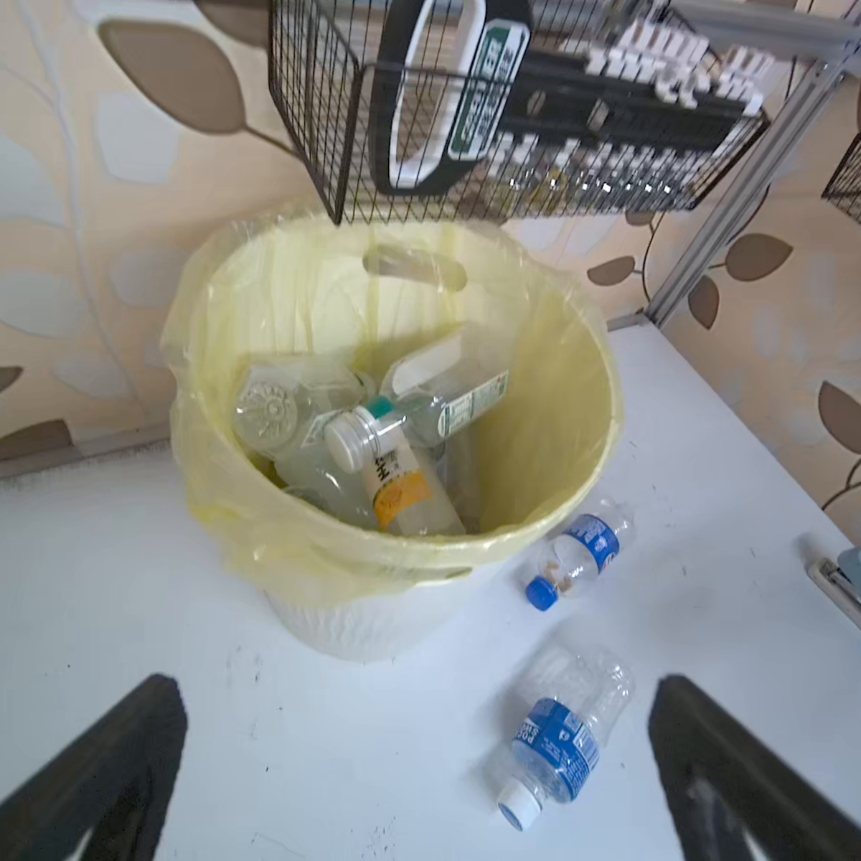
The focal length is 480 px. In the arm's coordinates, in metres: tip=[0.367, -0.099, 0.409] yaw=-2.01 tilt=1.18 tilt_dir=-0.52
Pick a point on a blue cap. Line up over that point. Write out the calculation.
Blue cap: at (542, 593)
Where the gripper would land: (323, 830)
Gap right in the image ≈ 0.204 m
Gap up in the image ≈ 0.182 m
Image right, in the arm's axes = (cos(yaw), sin(yaw)) = (cos(-2.01), sin(-2.01)) = (-0.425, -0.905)
Image up, in the arm's axes = (-sin(yaw), cos(yaw)) = (0.905, -0.425)
Move = gap right × image right + gap up × image up = 0.204 × (-0.425, -0.905) + 0.182 × (0.905, -0.425) = (0.078, -0.262) m
Target = tip + move = (0.367, -0.099) + (0.078, -0.262) = (0.445, -0.361) m
Distance to move = √(0.078² + (-0.262)²) = 0.273 m
Lined up to begin with (within 0.02 m)? 0.273 ≥ 0.02, so no
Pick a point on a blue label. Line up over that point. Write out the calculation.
Blue label: at (552, 730)
Where the gripper would land: (323, 830)
Gap right in the image ≈ 0.183 m
Gap up in the image ≈ 0.060 m
Image right, in the arm's axes = (cos(yaw), sin(yaw)) = (cos(-2.01), sin(-2.01)) = (-0.425, -0.905)
Image up, in the arm's axes = (-sin(yaw), cos(yaw)) = (0.905, -0.425)
Move = gap right × image right + gap up × image up = 0.183 × (-0.425, -0.905) + 0.060 × (0.905, -0.425) = (-0.023, -0.191) m
Target = tip + move = (0.367, -0.099) + (-0.023, -0.191) = (0.344, -0.290) m
Distance to move = √((-0.023)² + (-0.191)²) = 0.192 m
Lined up to begin with (within 0.02 m)? 0.192 ≥ 0.02, so no
